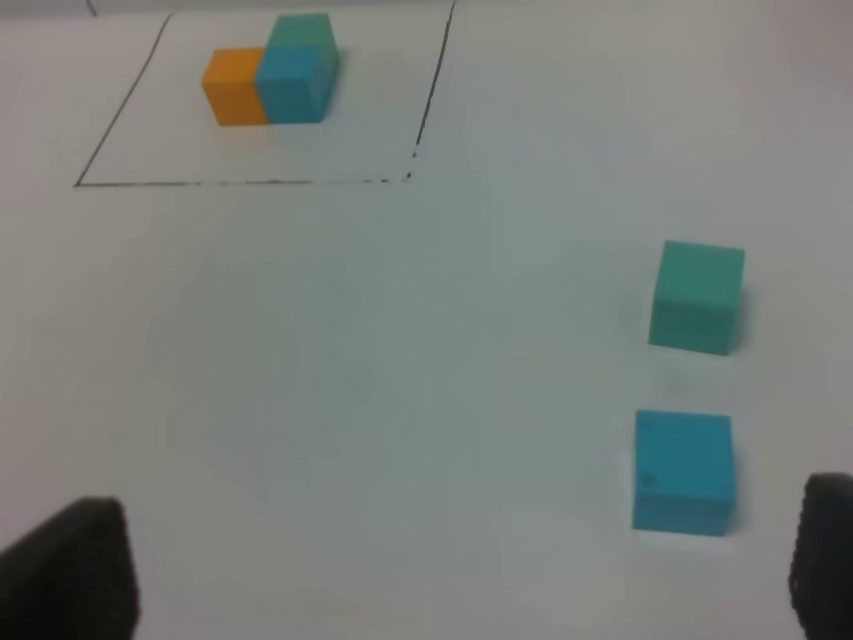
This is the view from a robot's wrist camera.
(1) What side-to-side motion aligns the claw with the teal-green cube at column 696, row 295 in m? Roughly is fine.
Solution: 0.13 metres right
(2) Tell me how far the end effector's fingertips are from the sky-blue cube at column 684, row 471. Report lengths in m. Roughly is fine.
Solution: 0.24 metres
